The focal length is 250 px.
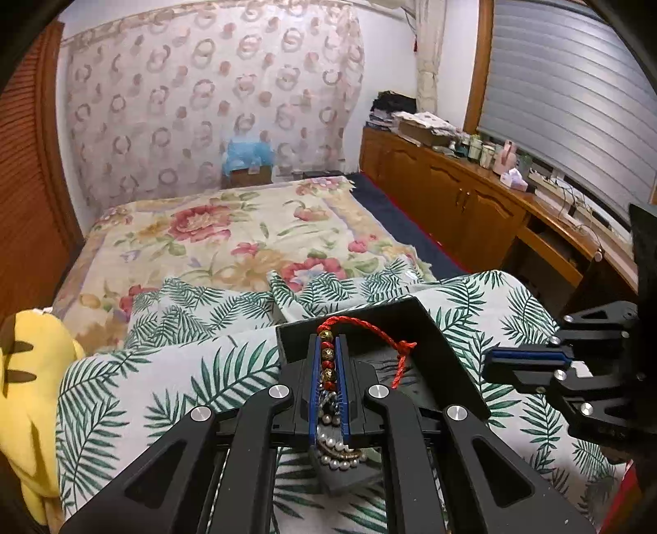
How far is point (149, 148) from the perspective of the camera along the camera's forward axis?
1.278m

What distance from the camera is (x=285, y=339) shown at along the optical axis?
0.187 m

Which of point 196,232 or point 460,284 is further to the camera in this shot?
point 196,232

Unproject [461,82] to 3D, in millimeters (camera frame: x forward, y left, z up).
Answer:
(1271, -1008, 1494)

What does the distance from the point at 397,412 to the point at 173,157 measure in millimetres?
1993

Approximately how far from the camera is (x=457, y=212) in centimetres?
132.0

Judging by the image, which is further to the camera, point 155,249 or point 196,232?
point 196,232

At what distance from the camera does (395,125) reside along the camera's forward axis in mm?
1615

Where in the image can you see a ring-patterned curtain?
(214, 95)

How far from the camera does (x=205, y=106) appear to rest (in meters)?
1.301

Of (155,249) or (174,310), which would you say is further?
(155,249)

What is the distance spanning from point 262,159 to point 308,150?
1.303ft

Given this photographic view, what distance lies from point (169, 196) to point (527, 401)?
84.36 inches

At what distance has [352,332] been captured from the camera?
21.3 centimetres

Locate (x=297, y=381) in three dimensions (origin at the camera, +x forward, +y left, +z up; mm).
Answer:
(89, 11, -38)

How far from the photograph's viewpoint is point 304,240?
868mm

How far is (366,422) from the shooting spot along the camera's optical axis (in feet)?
0.228

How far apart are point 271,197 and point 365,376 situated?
1133 millimetres
